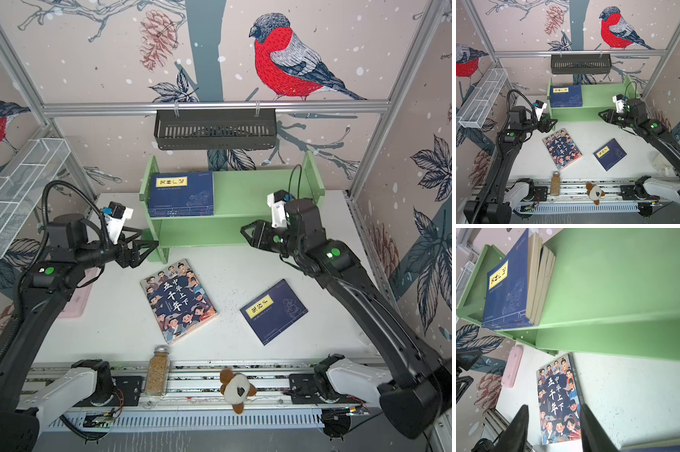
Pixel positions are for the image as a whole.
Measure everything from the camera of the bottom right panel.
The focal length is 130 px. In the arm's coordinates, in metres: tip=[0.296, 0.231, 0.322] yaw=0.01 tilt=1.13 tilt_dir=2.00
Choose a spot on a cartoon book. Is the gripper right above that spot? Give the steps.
Cartoon book: pixel (558, 398)
Going straight down, the gripper lands at: (638, 410)
Error right in the image ≈ -0.222 m
Error up in the image ≈ 0.037 m
Image right, in the arm's axes = (cos(yaw), sin(yaw)) = (cos(0.01), sin(0.01)) = (1.000, 0.010)
Image up, in the arm's axes = (-sin(yaw), cos(yaw)) = (-0.010, 1.000)
Move = error right × image right + error up × image up = -0.222 × (1.000, 0.010) + 0.037 × (-0.010, 1.000) = (-0.222, 0.035) m
Target = tip + move = (0.296, 0.231) + (-0.222, 0.035) = (0.074, 0.266) m
Length of the move = √((-0.222)² + 0.035²) = 0.225 m
Lined up (within 0.02 m)? 0.225 ≥ 0.02, so no
